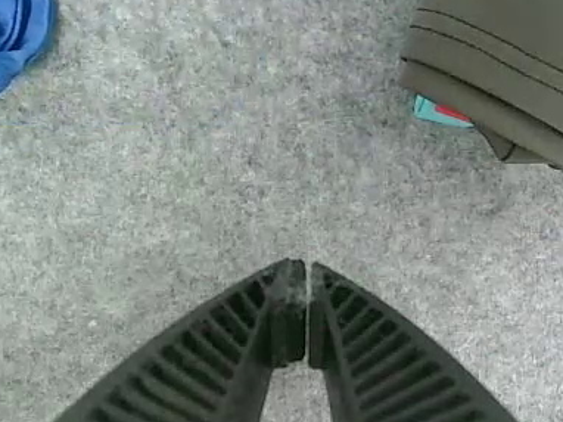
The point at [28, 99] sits 25.5 cm from the camera.
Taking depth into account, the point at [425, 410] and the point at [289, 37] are 19.4 cm apart.
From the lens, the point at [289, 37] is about 26.0 cm away.
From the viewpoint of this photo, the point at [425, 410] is 9.2 cm away.
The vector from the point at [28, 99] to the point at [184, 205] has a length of 6.9 cm.
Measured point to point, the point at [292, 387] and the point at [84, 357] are 8.3 cm apart.
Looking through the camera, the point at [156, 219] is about 26.6 cm away.
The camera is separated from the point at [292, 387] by 28.2 cm.
